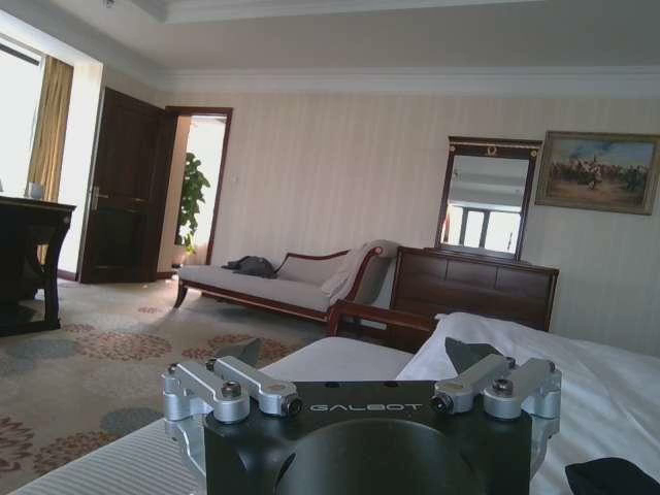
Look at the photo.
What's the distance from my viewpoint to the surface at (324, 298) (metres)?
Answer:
3.272
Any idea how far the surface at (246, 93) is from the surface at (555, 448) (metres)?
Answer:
4.469
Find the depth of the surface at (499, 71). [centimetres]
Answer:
343.9
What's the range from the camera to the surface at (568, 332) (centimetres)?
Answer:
324.7
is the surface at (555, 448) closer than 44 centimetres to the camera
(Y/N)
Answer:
N
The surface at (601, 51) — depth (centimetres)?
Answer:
295.5
